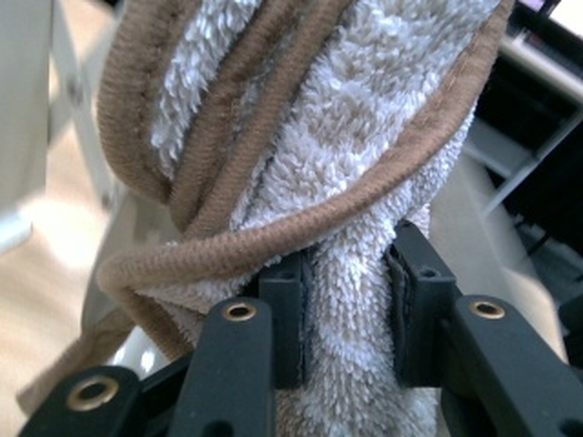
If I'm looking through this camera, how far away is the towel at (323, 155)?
The towel at (323, 155) appears at a camera distance of 80 mm.

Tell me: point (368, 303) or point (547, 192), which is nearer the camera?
Comparing point (368, 303) and point (547, 192), the smaller distance from the camera belongs to point (368, 303).

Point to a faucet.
I don't see a faucet.

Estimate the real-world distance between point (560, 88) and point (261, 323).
Point (560, 88) and point (261, 323) are 1707 mm apart.

